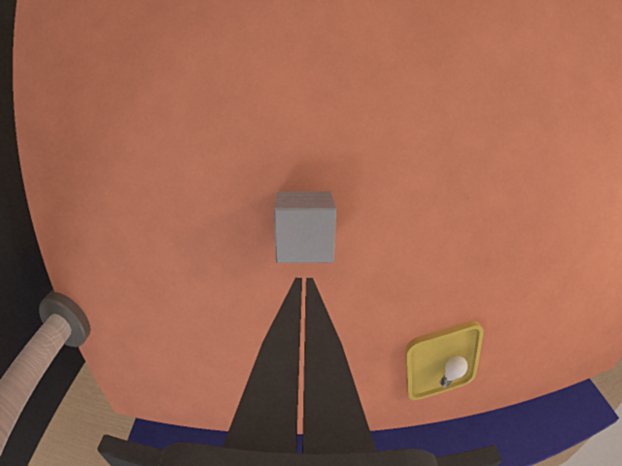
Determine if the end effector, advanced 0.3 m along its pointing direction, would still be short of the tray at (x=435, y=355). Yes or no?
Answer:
no
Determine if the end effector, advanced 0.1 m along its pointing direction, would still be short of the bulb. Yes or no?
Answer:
yes
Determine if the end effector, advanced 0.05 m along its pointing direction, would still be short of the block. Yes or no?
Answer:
yes
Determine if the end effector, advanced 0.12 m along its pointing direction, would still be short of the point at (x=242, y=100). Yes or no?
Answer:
yes
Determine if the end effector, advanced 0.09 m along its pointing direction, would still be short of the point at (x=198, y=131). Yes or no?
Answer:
yes
